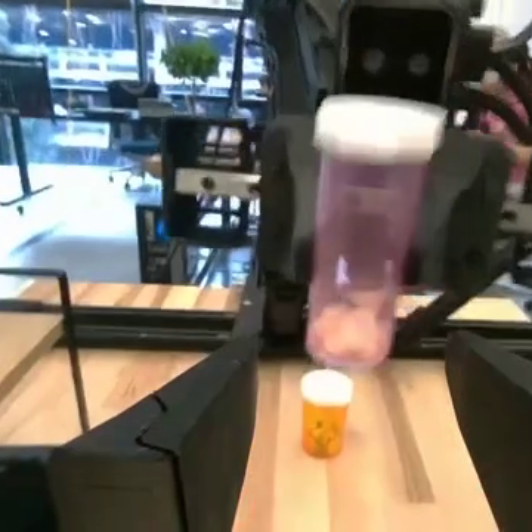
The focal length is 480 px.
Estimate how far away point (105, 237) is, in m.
3.218
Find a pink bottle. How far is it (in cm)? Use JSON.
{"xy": [377, 138], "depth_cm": 9.4}
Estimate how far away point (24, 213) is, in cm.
355.2
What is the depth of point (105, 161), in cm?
400.3
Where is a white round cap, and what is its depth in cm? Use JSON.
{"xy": [324, 383], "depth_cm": 42.4}
